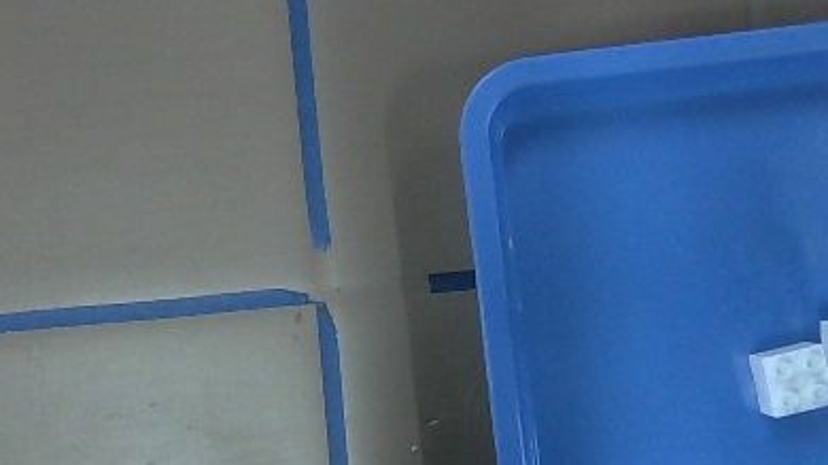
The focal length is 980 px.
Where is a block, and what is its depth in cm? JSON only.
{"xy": [792, 372], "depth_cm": 50.7}
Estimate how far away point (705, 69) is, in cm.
49.6
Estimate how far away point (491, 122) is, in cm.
49.4
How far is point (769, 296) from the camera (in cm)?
52.5
